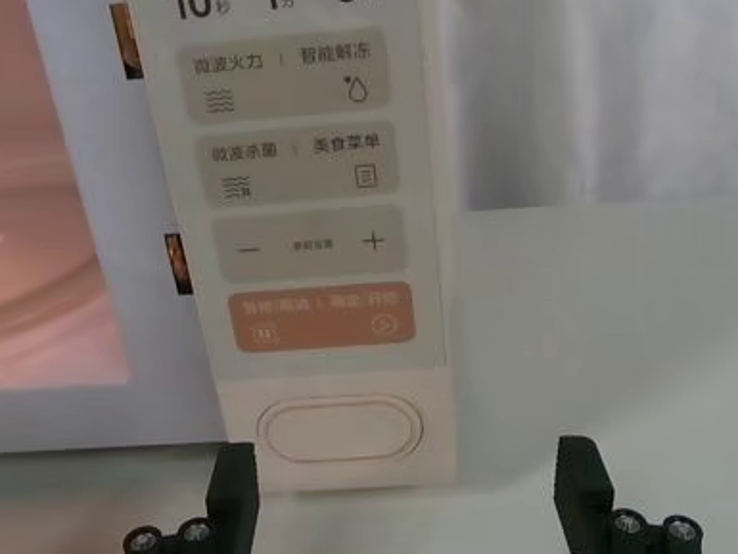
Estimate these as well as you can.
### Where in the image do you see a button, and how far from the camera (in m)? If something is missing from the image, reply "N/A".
(338, 432), 0.271 m

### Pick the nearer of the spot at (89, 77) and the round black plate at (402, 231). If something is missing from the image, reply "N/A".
N/A

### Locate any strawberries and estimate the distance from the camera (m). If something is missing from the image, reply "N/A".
N/A

